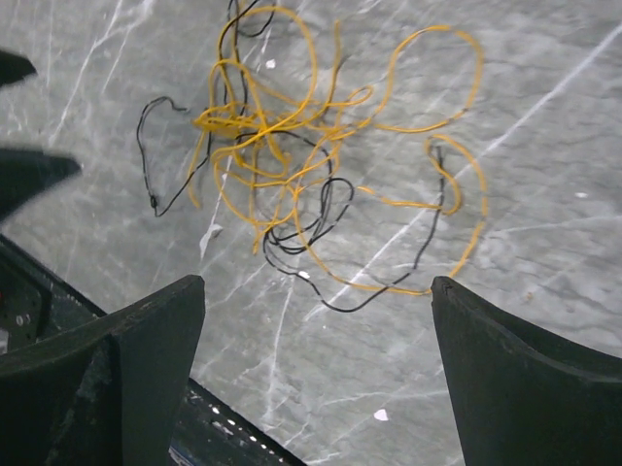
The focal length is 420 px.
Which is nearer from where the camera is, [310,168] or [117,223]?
[310,168]

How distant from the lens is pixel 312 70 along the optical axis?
0.877ft

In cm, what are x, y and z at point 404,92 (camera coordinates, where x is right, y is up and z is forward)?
(5.5, 8.2, 24.2)

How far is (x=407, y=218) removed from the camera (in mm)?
252

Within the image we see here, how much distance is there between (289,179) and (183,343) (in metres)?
0.172

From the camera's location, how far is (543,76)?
20.8cm

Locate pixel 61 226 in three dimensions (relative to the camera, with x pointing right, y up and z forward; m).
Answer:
(-0.235, 0.006, 0.408)

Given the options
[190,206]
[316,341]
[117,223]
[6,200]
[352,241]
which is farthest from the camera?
[117,223]

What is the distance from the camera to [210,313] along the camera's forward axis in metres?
0.335

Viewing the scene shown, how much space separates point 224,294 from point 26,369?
258 mm

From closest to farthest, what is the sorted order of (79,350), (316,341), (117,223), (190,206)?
1. (79,350)
2. (316,341)
3. (190,206)
4. (117,223)

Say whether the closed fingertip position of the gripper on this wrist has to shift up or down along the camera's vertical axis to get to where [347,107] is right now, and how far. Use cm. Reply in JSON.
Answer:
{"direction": "up", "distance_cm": 9.6}

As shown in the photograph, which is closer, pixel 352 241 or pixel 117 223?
pixel 352 241

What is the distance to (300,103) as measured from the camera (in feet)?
0.898

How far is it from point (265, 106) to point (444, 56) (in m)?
0.120

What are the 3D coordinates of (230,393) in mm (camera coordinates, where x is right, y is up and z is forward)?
(-63, -127, 338)

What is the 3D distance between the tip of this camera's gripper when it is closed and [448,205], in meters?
0.124

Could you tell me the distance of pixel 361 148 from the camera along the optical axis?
10.20 inches

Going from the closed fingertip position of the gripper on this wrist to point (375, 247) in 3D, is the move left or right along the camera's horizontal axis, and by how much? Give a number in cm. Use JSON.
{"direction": "right", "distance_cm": 3.9}

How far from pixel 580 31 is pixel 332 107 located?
0.137 meters

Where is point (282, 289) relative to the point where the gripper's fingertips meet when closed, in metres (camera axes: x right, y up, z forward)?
(-0.022, -0.022, 0.151)

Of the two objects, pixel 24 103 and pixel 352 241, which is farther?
pixel 24 103

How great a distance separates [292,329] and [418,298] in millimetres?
96

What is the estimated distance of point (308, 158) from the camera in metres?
0.277

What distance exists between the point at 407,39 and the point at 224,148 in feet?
0.474

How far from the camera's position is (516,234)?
22.5 cm

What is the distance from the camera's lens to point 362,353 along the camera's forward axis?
0.278 metres
